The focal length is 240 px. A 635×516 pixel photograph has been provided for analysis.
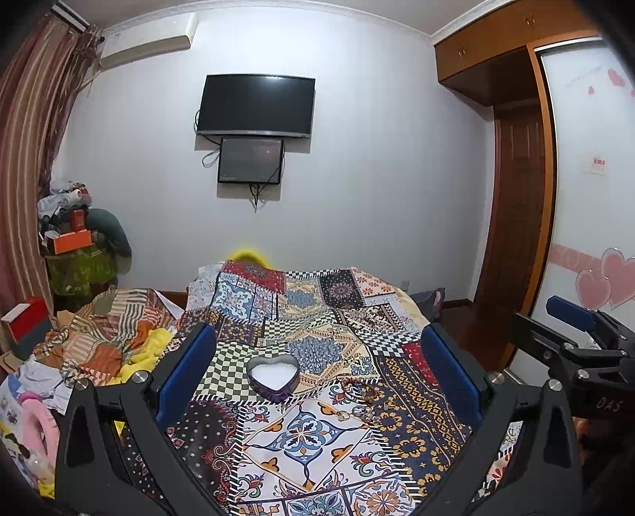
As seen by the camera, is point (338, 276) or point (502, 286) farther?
point (502, 286)

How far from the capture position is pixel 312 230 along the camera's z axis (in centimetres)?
164.8

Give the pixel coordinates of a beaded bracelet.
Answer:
[363, 388]

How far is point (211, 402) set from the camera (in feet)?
1.091

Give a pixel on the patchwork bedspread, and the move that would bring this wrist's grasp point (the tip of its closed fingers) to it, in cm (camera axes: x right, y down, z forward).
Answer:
(310,445), offset (-1.0, 21.0, 11.5)

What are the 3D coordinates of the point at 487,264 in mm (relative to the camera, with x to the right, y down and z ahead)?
(1576, 78, 1883)

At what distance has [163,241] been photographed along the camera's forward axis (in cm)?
144.1

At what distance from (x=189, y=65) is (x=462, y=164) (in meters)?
2.317

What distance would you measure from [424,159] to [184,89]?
72.99 inches

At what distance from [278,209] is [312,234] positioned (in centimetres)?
28.5

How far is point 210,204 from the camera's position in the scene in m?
1.461

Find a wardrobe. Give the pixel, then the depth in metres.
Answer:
(516, 218), 1.541 metres

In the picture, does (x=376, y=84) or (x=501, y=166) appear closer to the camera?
(x=376, y=84)

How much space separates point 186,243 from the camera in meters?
1.486

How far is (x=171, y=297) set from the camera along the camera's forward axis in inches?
37.35

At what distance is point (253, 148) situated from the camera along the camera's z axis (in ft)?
4.457

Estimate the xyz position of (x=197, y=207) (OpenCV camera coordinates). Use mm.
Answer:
(-792, -316, 1445)

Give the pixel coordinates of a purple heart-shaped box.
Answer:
(273, 377)

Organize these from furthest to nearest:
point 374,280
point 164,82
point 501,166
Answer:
point 501,166 > point 164,82 > point 374,280

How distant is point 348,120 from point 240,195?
897 millimetres

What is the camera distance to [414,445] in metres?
0.220
